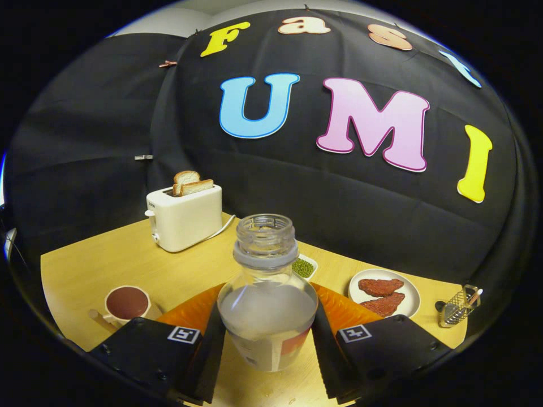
Could you tell me how far apart point [146, 132] and point [133, 303] really are?
A. 1.056m
B. 0.297m
C. 1.992m
D. 0.560m
A
Who's closer to the camera, point [146, 132] or point [409, 134]?
A. point [146, 132]
B. point [409, 134]
B
Work out how far point [133, 303] is from the camera's viewpoint.
A. 0.094m
B. 0.181m
B
What depth would a depth sensor at the camera report for point [347, 216]?
A. 0.542m
B. 5.737m
C. 2.614m
D. 1.191m
A
please estimate depth for point [156, 325]
A. 0.060m
B. 0.099m
A
between point [208, 83] and point [371, 192] which is further from camera
A. point [371, 192]
B. point [208, 83]
B
